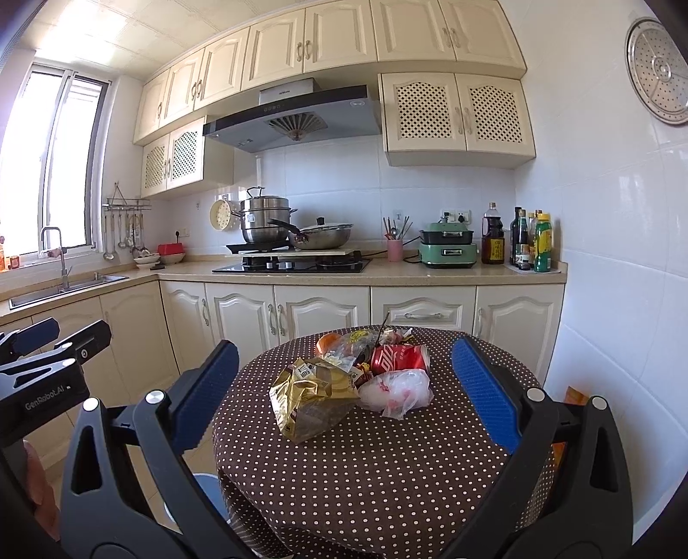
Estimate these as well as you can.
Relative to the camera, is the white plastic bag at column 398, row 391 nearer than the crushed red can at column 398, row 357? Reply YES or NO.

YES.

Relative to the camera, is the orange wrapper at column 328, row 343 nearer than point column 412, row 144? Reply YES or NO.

YES.

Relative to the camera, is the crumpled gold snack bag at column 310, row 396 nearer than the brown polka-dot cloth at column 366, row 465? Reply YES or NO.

NO.

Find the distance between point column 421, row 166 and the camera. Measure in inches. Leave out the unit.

54.6

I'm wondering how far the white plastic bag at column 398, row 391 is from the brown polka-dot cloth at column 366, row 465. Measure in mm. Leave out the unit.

122

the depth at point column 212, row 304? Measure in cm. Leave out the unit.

118.5

